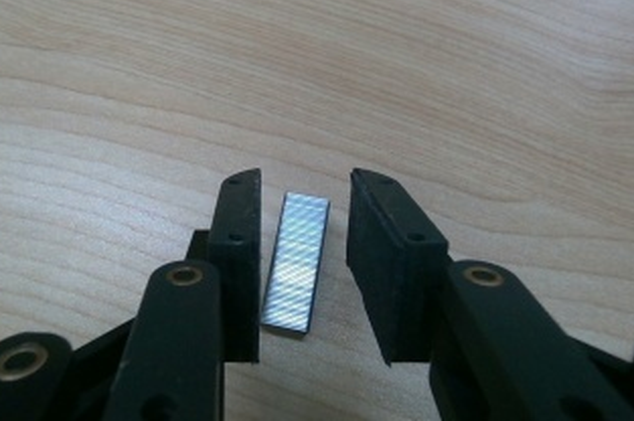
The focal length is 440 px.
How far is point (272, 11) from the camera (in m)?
0.160
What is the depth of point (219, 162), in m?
0.136
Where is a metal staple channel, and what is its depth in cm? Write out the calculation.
Location: (292, 284)
Edge pixels: (284, 329), (306, 197)
Size in the image = √((306 − 284)² + (329 − 197)²) = 134 px
True size ≈ 3.5 cm
Depth = focal length × true size ÷ size in the image = 440 × 3.5 ÷ 134 = 11.5 cm
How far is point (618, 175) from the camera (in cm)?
13.3
